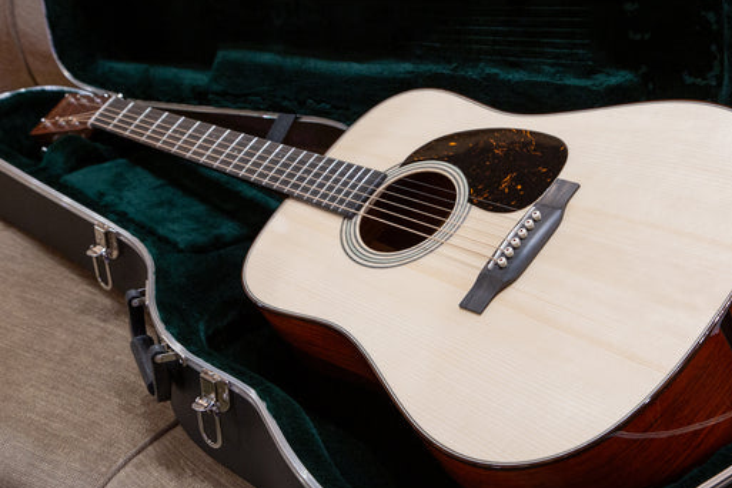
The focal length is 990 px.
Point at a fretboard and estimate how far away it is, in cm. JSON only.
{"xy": [244, 157], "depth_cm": 124.6}
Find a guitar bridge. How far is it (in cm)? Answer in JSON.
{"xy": [520, 246], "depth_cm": 93.8}
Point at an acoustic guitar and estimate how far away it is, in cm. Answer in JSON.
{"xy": [531, 278], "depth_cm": 91.8}
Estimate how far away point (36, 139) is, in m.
1.524
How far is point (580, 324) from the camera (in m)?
0.865
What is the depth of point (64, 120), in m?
1.485
